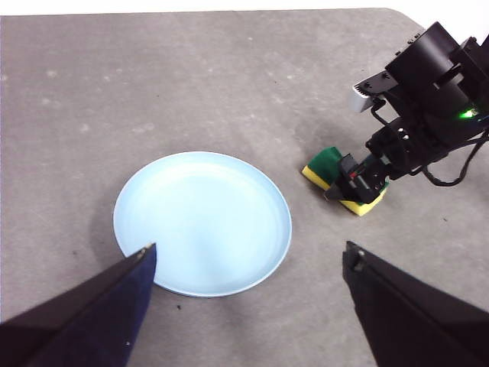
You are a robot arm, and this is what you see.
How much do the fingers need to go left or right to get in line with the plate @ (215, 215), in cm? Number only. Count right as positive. -4.3
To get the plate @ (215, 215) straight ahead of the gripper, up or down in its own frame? down
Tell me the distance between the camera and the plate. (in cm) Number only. 42.0
